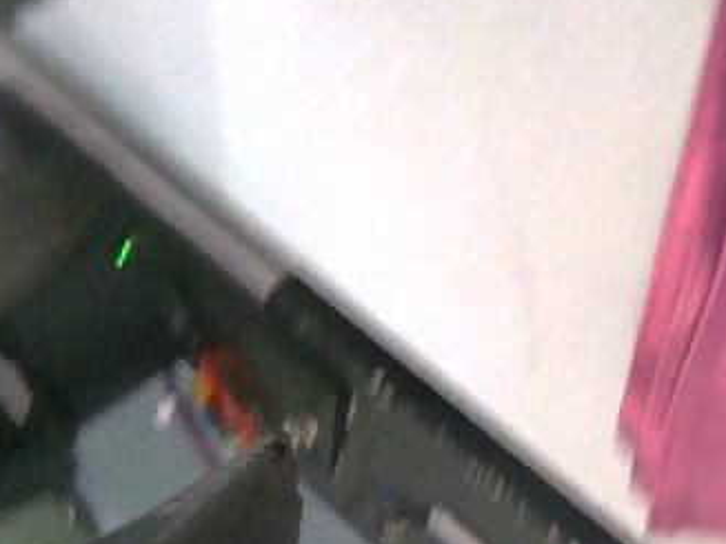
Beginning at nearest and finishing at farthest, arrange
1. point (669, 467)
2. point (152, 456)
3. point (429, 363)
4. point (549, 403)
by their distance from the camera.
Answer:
1. point (669, 467)
2. point (549, 403)
3. point (429, 363)
4. point (152, 456)

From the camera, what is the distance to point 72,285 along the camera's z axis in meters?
0.363

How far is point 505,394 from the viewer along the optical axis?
277 millimetres

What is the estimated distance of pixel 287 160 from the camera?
0.293 metres

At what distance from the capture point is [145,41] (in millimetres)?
316

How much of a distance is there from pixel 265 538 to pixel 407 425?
0.651 ft

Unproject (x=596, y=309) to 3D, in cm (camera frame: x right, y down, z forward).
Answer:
(5.7, 0.9, 22.6)

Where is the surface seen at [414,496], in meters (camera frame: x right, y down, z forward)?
(0.020, 0.083, 0.353)

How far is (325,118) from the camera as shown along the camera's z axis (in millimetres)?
267

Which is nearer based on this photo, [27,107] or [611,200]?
[611,200]

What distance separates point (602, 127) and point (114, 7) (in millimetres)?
182

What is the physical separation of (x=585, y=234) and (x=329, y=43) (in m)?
0.082

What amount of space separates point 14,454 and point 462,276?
0.168 meters

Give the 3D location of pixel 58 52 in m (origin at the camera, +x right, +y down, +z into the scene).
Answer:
(-0.104, -0.077, 0.369)

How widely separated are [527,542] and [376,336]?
8.6 centimetres

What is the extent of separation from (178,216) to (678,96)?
0.733 ft

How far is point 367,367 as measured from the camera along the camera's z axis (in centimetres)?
32.9

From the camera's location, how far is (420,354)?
29.9 cm

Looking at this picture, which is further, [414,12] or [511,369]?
[511,369]

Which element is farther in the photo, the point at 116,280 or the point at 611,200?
the point at 116,280

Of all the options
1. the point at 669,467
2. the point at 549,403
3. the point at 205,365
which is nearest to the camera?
the point at 669,467

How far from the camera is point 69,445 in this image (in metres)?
0.356

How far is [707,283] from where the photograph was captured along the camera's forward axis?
0.629 feet
